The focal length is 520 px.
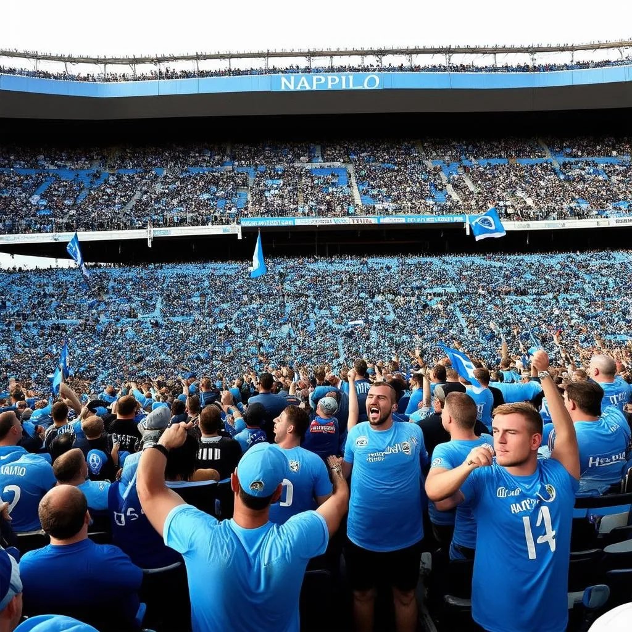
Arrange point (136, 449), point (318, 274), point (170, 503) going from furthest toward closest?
point (318, 274)
point (136, 449)
point (170, 503)

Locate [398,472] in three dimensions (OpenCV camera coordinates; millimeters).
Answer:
(565, 1072, 3594)

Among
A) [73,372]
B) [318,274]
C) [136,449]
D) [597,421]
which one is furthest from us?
[318,274]

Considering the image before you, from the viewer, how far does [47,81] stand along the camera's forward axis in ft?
139

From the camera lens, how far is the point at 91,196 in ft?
135

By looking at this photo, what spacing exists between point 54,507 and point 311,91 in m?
45.6

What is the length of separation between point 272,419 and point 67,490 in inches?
167

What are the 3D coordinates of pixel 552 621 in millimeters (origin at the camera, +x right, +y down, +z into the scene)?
(1145, 1476, 2537)

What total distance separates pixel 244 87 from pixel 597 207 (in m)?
29.3

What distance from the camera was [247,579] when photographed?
218cm

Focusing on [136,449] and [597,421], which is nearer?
[597,421]

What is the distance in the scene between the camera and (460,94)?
145 feet

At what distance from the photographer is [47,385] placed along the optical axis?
2377cm

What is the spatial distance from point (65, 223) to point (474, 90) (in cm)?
3405

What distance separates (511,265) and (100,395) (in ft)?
86.5

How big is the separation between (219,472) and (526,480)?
8.71 ft

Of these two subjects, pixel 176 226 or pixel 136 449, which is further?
pixel 176 226

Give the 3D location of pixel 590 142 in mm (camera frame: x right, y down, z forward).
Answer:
(24650, -15611, 47125)

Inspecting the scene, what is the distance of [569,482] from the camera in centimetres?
261

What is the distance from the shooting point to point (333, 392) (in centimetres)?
655

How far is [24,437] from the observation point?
6.53 m

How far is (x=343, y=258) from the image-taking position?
36375 millimetres
